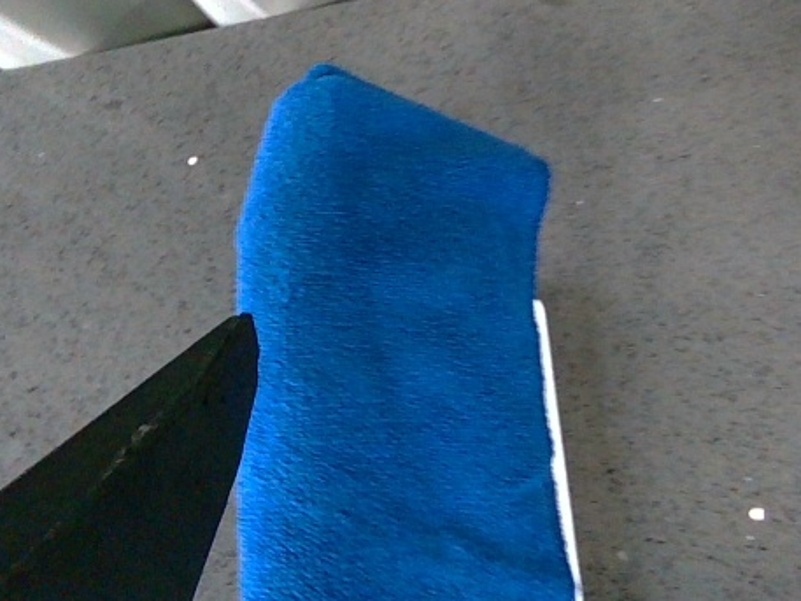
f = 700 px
remaining end effector advance to the blue fluffy towel at (395, 484)? Report lengths in meters.
0.057 metres.
How far to the side of the end effector does the blue fluffy towel at (395, 484) lie? Report lengths in meters.
Left: 0.030 metres.
Report the blue fluffy towel at (395, 484)'s offset above or below the gripper's aim line in the tool frame. Report lengths in meters.
Down: 0.105 metres.
